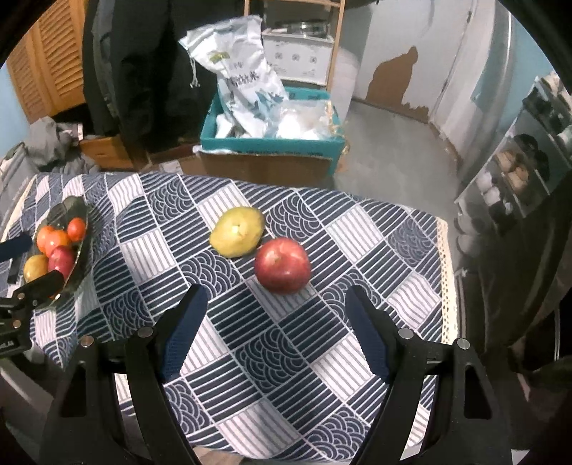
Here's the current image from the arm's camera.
(1) Looking at the picture, what's the actual width of the red apple at (282, 268)? Report lengths in inches. Reply in plain English.
Solution: About 2.6 inches.
(2) Looking at the picture, what's the actual width of the yellow fruit at (237, 233)? Report lengths in inches. Reply in plain English.
Solution: About 2.4 inches.
(3) Find the distance between the navy-and-white patterned cloth and the camera. Report lengths in inches. Reply in plain English.
Solution: I'd estimate 9.1 inches.
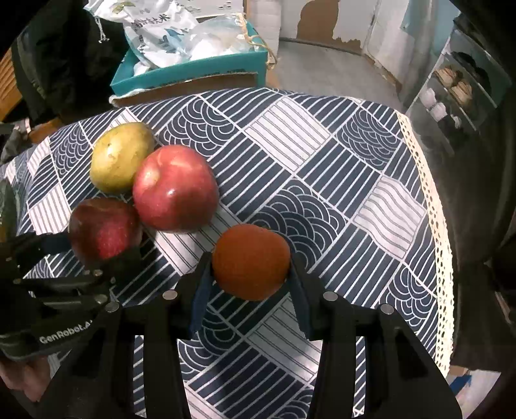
(4) Looking at the picture, what's the actual width of the orange fruit? Report lengths in inches. Reply in plain English.
Solution: About 1.6 inches.
(5) Find the distance between the patterned cloth and the camera. Report lengths in inches. Reply in plain English.
Solution: I'd estimate 7.6 inches.
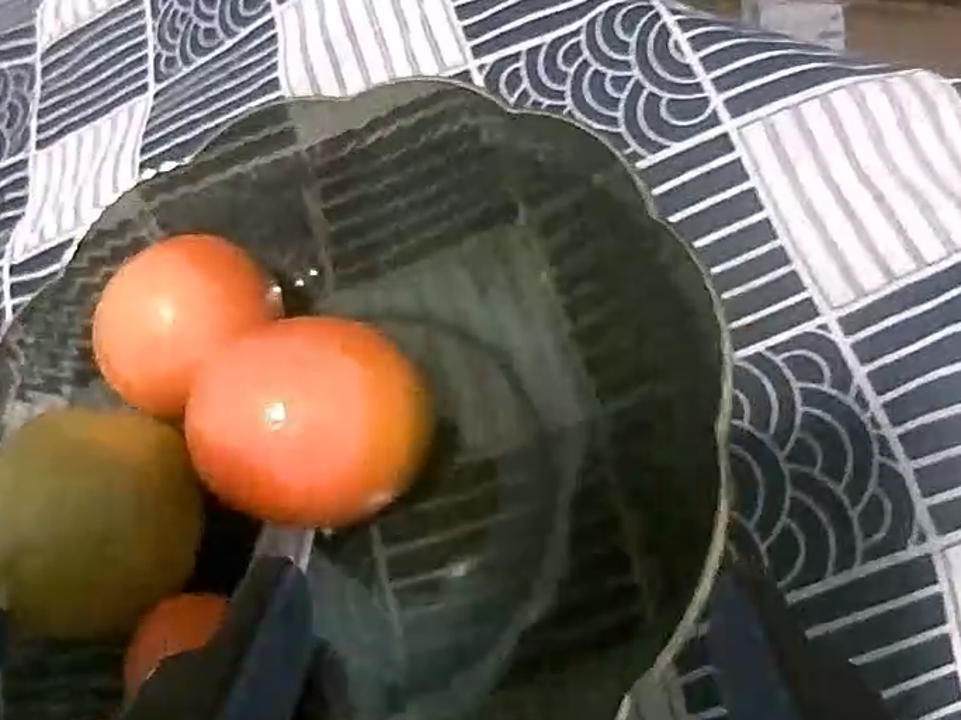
(6) Looking at the picture, what's the actual width of the small orange fruit at (311, 421)? Report lengths in inches. Reply in plain English.
Solution: About 2.6 inches.
(7) Find the distance between the small orange fruit at (311, 421) and the camera. Report lengths in inches. Reply in plain English.
Solution: I'd estimate 8.3 inches.
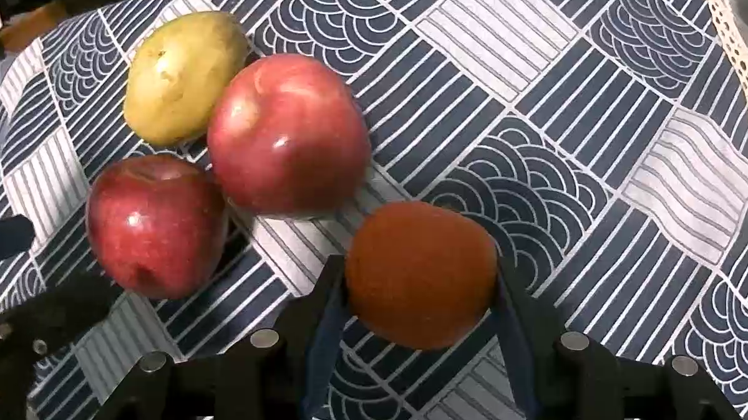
(8) Looking at the picture, what's the actual width of the dark orange fruit at (419, 264)? Report lengths in inches. Reply in plain English.
Solution: About 1.6 inches.
(9) Find the distance between the patterned cloth and the camera. Report lengths in inches. Reply in plain English.
Solution: I'd estimate 7.8 inches.
